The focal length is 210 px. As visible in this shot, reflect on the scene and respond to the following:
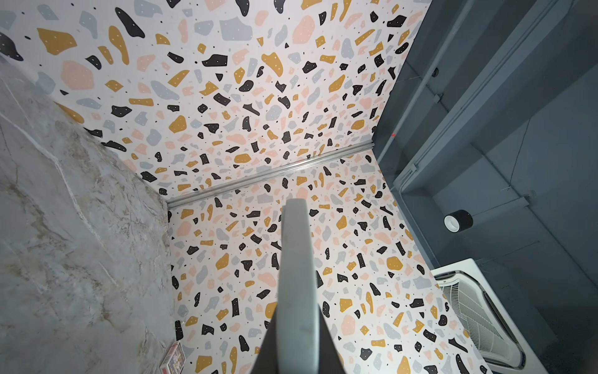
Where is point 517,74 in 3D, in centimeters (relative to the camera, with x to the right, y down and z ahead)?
(184.0, -94.9, 173.9)

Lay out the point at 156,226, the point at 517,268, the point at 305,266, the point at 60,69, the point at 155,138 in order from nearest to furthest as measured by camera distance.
the point at 305,266 → the point at 60,69 → the point at 155,138 → the point at 156,226 → the point at 517,268

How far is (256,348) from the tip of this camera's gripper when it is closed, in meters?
0.742

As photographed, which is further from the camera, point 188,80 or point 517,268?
point 517,268

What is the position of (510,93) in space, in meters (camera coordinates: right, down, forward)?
(1.971, -0.890, 1.918)

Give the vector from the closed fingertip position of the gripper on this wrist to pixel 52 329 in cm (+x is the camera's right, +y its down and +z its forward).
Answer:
(-36.5, 13.3, 22.0)

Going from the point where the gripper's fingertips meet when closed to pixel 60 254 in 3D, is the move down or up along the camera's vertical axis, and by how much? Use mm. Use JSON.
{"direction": "down", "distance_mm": 39}

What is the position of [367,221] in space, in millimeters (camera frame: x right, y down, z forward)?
(313, 98, 909)

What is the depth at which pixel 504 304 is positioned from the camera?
1844 mm

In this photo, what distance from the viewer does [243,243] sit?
0.834 metres

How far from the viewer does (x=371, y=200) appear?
94.4 centimetres

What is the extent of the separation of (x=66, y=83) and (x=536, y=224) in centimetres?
330.7

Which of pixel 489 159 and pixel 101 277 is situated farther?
pixel 489 159

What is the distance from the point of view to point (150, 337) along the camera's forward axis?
521 millimetres

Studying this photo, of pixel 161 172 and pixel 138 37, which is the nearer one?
pixel 138 37

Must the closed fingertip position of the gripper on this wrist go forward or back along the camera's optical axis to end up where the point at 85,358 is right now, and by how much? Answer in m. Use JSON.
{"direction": "forward", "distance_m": 0.257}

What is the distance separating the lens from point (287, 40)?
0.523 m

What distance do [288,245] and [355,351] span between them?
2.690 ft

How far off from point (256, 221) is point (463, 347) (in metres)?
0.857

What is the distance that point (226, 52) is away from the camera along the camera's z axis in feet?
1.623

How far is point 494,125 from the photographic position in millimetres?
2215

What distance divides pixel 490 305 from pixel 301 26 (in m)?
2.604

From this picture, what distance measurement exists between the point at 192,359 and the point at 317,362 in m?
0.820

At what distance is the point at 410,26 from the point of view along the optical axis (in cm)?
61.1

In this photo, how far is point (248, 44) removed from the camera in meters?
0.496

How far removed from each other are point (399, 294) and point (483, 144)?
2479 millimetres

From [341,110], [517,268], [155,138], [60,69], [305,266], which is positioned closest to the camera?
[305,266]
